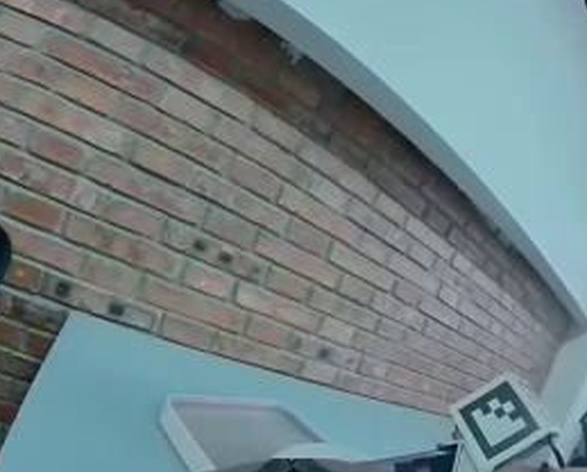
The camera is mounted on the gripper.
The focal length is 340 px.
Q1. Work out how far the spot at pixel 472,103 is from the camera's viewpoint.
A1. Approx. 82.2 centimeters

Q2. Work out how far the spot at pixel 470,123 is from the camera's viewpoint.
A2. Approx. 82.2 centimeters

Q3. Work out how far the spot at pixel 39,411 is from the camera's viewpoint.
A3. Approx. 26.5 centimeters

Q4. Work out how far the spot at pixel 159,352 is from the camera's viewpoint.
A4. Approx. 57.9 centimeters

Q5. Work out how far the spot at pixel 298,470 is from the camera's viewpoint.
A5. Approx. 8.9 centimeters

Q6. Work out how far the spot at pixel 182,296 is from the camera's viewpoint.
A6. Approx. 67.4 centimeters

